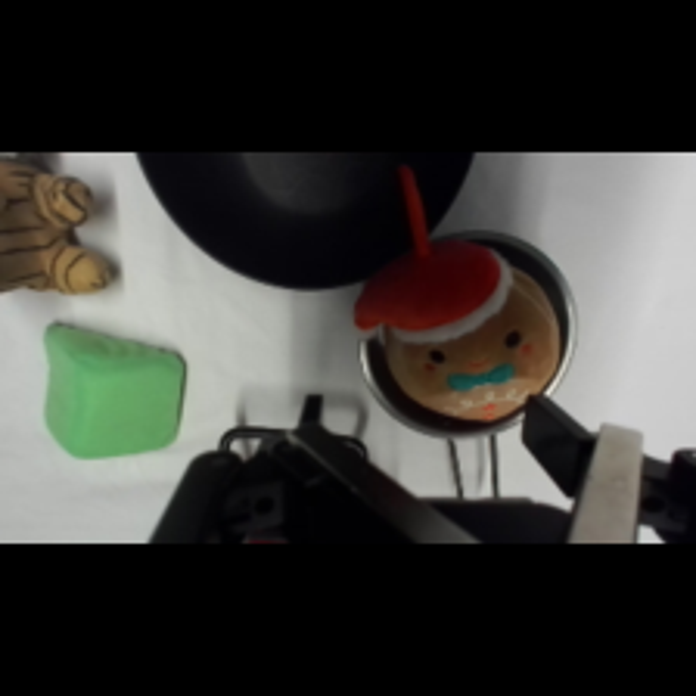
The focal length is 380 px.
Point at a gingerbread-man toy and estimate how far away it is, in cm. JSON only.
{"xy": [467, 340], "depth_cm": 17.5}
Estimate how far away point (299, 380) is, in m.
0.282
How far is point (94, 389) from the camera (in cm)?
24.2
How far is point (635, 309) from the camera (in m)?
0.267
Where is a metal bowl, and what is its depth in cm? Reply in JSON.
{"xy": [563, 299], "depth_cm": 21.8}
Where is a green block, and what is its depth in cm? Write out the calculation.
Location: (110, 389)
Edges: (114, 337), (114, 455)
Size in pixels = 455 - 337 = 118 px
Actual size ≈ 8.3 cm
Depth = focal length * actual size / size in pixels = 380 * 8.3 / 118 = 26.7 cm
